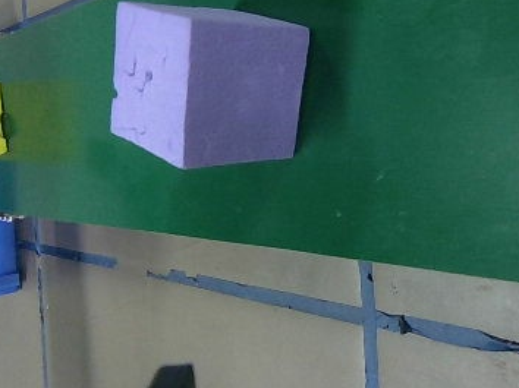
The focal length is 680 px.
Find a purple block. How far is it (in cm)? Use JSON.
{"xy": [205, 78], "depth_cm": 26.5}
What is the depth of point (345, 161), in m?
0.282
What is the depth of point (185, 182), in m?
0.371
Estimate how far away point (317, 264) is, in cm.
40.8
